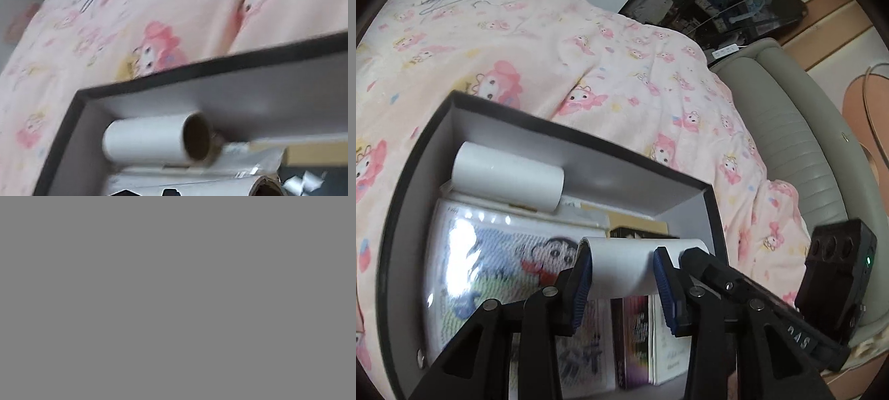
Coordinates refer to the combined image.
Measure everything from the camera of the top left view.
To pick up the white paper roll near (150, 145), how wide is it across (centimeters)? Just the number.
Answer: 4.4
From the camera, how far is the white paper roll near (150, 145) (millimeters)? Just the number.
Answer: 258
